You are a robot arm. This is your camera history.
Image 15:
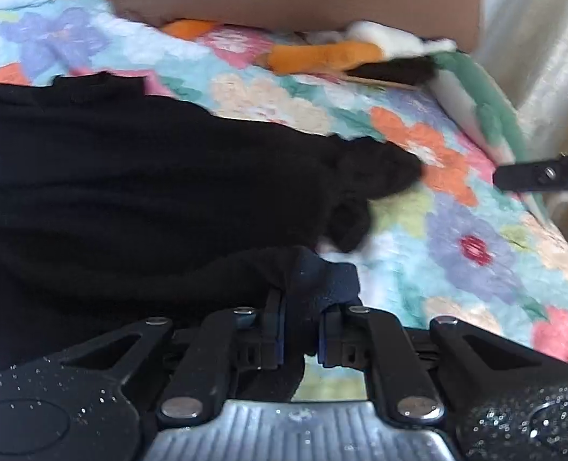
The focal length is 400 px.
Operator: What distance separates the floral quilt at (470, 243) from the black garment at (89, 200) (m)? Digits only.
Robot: 0.407
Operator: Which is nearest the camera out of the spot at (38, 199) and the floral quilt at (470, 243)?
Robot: spot at (38, 199)
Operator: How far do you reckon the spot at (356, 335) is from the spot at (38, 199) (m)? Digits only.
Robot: 0.241
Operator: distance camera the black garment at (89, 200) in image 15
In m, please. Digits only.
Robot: 0.255
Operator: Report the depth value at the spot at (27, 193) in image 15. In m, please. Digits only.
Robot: 0.241
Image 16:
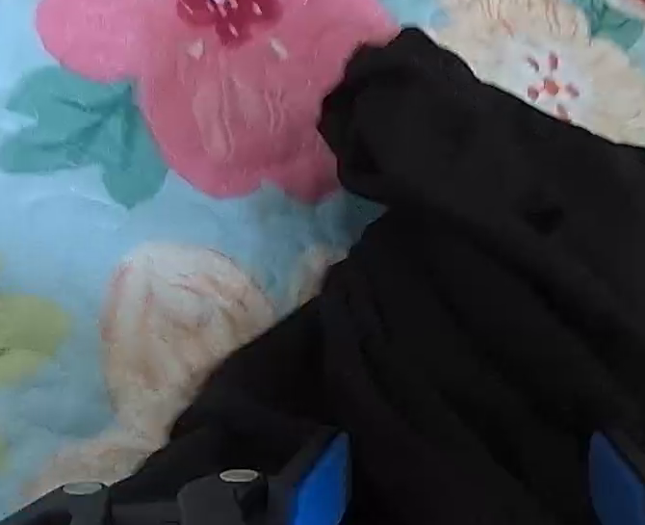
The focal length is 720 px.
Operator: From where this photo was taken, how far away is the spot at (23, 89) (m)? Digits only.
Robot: 0.198
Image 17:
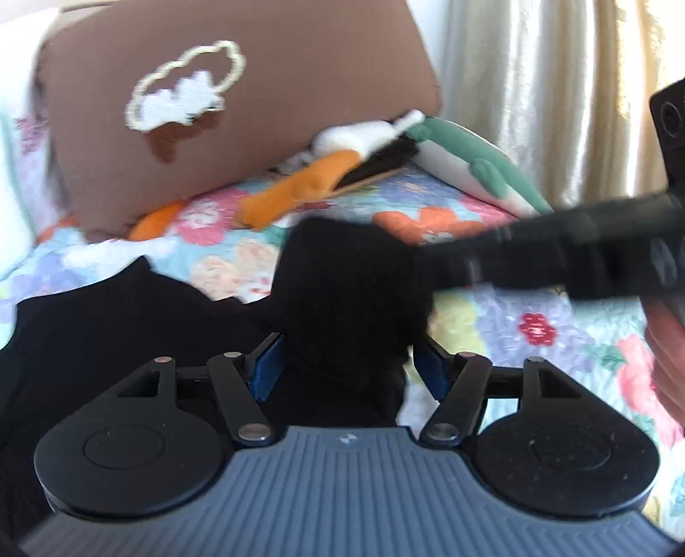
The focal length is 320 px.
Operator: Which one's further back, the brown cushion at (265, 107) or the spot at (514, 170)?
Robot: spot at (514, 170)
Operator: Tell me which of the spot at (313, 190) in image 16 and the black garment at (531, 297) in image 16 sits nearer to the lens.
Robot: black garment at (531, 297) in image 16
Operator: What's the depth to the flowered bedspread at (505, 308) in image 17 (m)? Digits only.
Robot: 0.314
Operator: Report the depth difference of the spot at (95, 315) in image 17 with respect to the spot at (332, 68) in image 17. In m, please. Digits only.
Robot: -0.169
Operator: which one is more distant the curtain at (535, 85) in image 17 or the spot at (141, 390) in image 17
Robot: curtain at (535, 85) in image 17
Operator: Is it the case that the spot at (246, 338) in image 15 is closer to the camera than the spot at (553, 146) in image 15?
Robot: Yep.
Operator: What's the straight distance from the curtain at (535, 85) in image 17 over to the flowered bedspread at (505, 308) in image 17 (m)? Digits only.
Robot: 0.657
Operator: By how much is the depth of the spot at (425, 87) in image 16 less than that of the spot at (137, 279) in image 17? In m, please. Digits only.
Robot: 0.056
